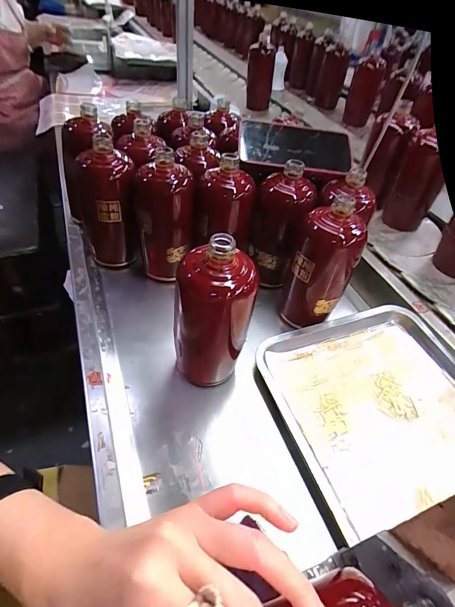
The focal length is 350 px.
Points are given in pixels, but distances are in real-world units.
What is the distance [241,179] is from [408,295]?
1.006ft

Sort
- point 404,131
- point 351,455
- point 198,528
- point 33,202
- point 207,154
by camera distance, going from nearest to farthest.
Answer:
point 198,528 → point 351,455 → point 207,154 → point 404,131 → point 33,202

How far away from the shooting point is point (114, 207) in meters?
0.488

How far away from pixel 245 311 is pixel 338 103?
121.5 cm

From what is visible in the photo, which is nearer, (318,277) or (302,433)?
(302,433)

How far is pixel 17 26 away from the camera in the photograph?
44.18 inches

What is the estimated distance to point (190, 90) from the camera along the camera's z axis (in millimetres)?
1276

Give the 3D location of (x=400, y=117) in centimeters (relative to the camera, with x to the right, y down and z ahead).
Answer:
(32.1, -34.6, 65.6)

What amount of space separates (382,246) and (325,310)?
0.845 feet

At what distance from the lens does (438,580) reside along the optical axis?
0.211 metres

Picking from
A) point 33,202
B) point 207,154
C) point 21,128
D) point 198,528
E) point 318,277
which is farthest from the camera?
point 21,128

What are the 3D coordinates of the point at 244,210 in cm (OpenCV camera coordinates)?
(2.5, -13.6, 50.9)

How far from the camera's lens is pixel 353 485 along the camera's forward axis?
355 millimetres

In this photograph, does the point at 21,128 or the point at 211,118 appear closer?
the point at 211,118

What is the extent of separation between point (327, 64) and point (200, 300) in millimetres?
1276

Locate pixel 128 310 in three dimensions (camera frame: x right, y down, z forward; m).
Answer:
(-0.143, 0.010, 0.503)

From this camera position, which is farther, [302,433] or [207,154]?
[207,154]

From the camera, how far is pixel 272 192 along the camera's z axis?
1.636ft

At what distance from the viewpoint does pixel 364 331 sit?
0.504 m

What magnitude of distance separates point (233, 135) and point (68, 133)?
272 mm

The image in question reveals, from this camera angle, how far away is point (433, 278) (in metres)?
0.599

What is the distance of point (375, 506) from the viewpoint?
0.342 m

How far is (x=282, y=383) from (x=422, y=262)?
38.6 cm
